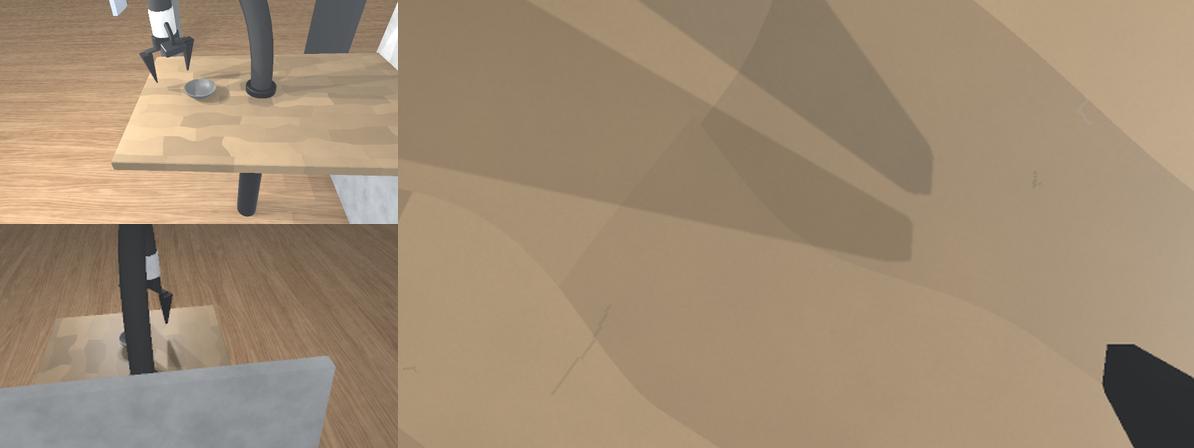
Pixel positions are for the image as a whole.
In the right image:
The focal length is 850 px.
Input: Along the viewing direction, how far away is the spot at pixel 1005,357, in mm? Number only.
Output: 157
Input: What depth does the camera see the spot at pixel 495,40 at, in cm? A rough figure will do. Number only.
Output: 14
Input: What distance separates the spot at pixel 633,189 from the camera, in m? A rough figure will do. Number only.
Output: 0.15
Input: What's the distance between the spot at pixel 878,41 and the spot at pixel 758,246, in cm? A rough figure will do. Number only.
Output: 4
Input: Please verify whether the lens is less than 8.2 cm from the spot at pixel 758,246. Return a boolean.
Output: False
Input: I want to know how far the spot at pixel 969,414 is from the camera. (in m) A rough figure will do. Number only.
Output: 0.16
